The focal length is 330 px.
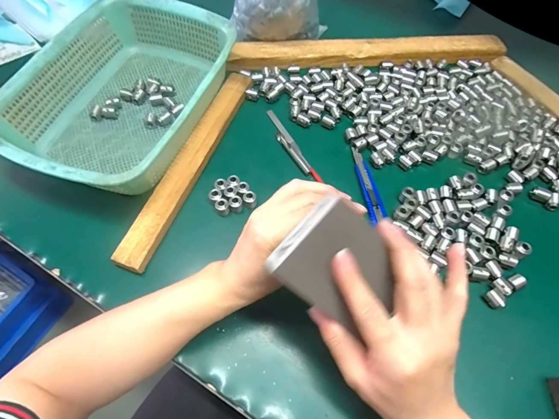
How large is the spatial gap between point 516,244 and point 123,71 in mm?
587

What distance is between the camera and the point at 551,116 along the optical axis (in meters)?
0.467

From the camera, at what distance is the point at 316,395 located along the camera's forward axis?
311 mm

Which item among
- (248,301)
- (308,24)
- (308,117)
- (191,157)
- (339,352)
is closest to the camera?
(339,352)

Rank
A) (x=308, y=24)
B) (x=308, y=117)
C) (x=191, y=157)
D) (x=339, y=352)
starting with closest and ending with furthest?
(x=339, y=352) → (x=191, y=157) → (x=308, y=117) → (x=308, y=24)

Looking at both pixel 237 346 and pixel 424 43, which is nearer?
pixel 237 346

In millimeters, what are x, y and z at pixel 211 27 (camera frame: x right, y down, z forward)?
(-96, -254, 458)

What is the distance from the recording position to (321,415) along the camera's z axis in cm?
30.2

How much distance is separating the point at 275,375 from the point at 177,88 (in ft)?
1.369

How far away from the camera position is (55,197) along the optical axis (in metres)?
0.627

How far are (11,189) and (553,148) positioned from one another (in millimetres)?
878

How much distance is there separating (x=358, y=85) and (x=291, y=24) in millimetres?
137

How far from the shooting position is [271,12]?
1.547ft

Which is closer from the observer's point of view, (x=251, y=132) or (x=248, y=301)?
(x=248, y=301)

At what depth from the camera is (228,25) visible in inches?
17.48

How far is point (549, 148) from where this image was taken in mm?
437

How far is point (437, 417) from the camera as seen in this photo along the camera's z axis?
229 mm

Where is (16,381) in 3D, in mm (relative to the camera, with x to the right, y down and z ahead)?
(-220, 144, 273)

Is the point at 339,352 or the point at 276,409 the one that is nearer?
the point at 339,352

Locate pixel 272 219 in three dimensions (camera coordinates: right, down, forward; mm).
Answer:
(-5, 8, 260)

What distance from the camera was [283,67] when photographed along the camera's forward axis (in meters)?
0.517

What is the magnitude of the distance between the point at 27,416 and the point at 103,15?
19.40 inches

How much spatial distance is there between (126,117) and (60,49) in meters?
0.111
